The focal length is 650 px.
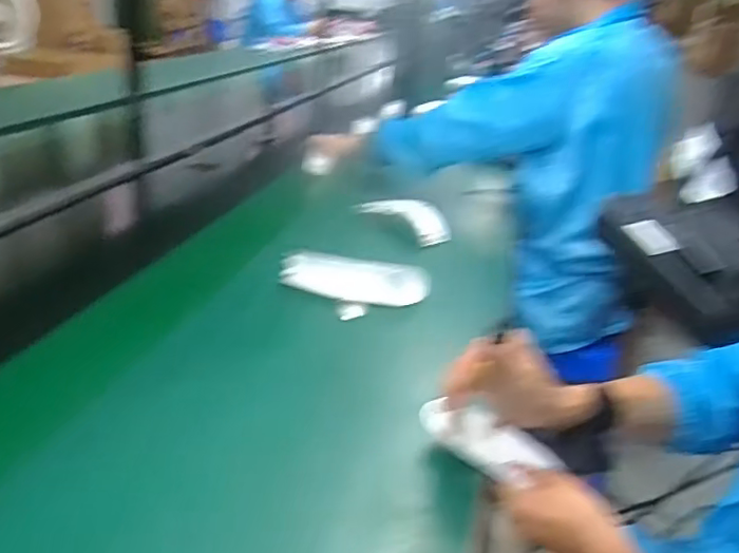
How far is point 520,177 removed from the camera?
4.479 feet

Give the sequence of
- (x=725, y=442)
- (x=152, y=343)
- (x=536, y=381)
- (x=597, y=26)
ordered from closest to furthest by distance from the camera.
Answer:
(x=536, y=381), (x=725, y=442), (x=152, y=343), (x=597, y=26)

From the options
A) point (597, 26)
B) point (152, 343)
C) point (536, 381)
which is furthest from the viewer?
point (597, 26)

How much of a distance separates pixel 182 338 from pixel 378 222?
0.482m

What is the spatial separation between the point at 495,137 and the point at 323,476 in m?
0.886

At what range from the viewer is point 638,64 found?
120.8cm

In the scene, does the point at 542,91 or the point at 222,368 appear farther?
the point at 542,91

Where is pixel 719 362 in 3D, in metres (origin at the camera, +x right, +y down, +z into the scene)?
(0.363, 0.089, 0.678)

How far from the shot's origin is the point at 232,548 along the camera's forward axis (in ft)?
2.232

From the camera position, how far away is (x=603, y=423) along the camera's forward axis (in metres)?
0.667

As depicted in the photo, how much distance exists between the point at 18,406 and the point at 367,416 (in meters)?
0.360

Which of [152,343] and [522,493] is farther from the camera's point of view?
[152,343]

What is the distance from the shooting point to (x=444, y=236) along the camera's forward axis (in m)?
1.143

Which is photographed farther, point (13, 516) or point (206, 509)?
point (206, 509)

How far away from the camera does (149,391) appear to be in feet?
2.342

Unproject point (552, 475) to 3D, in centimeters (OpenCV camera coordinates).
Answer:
(17.3, 18.8, 61.6)

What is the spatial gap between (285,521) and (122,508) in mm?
165

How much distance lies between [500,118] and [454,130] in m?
0.098

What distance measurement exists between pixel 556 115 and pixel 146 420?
0.982 metres

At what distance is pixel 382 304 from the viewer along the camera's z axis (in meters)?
0.928

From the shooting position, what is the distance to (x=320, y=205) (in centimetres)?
144.4

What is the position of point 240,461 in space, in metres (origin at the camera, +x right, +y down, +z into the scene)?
(-0.141, 0.202, 0.712)

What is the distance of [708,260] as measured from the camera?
334 millimetres
